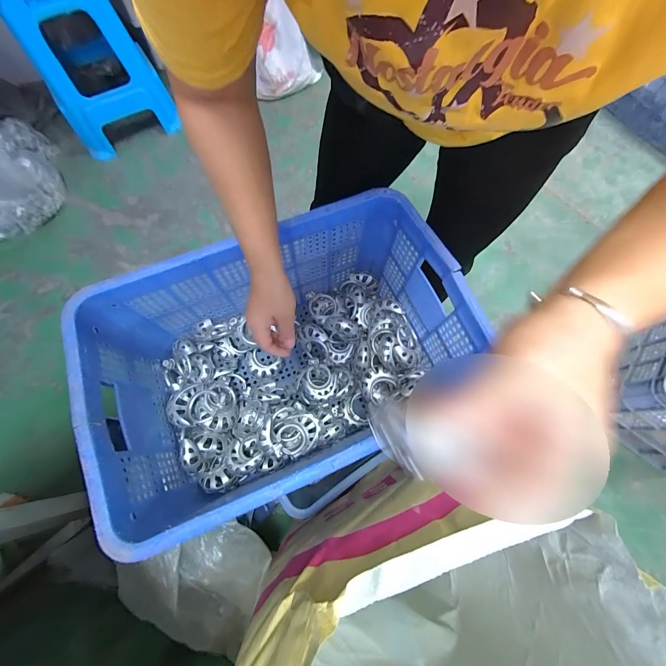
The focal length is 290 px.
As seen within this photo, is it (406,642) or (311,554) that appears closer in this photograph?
(311,554)

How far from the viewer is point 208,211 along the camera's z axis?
1.05 meters

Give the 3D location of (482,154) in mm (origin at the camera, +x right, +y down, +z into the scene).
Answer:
(241, -287, 472)

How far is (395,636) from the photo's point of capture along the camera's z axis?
466mm

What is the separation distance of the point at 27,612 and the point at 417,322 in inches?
40.59

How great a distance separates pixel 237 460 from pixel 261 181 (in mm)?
463

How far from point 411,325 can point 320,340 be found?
189mm

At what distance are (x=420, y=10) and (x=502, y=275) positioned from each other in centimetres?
107.3

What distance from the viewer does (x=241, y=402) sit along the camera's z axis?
1.999 ft

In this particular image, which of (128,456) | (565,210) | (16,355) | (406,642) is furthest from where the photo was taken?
(565,210)

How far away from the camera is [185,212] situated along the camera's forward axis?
3.496 feet

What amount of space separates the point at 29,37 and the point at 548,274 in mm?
1663

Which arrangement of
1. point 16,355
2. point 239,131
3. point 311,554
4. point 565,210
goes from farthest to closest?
point 565,210 > point 16,355 > point 311,554 > point 239,131

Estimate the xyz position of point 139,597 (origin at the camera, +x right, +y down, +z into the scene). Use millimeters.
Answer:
(-352, 481, 533)

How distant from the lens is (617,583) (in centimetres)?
25.6

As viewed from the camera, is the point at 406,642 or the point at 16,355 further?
the point at 16,355

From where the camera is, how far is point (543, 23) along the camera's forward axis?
14.7 centimetres

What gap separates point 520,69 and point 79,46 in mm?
1547

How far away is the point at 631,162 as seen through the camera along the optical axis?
124.8 cm

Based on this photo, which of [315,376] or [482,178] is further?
[315,376]

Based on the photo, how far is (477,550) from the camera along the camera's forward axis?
226 mm

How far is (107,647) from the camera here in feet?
2.14

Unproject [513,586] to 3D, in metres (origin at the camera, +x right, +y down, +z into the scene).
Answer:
(0.255, 0.359, 0.415)
